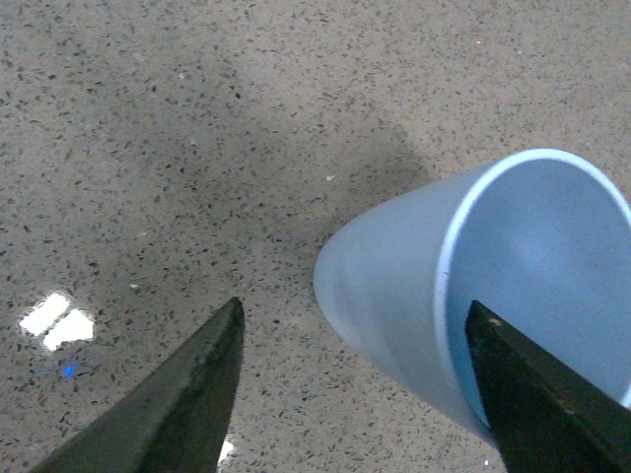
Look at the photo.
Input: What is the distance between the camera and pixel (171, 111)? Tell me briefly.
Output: Pixel (171, 111) has a depth from the camera of 163 millimeters.
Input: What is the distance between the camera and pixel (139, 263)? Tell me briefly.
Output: Pixel (139, 263) has a depth from the camera of 156 millimeters.
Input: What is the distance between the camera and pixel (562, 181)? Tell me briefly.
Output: Pixel (562, 181) has a depth from the camera of 109 millimeters.
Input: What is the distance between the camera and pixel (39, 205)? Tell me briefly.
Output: Pixel (39, 205) has a depth from the camera of 143 millimeters.
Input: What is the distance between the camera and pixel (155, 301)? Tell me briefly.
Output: Pixel (155, 301) has a depth from the camera of 157 millimeters.
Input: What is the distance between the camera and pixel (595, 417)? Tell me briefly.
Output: Pixel (595, 417) has a depth from the camera of 64 millimeters.
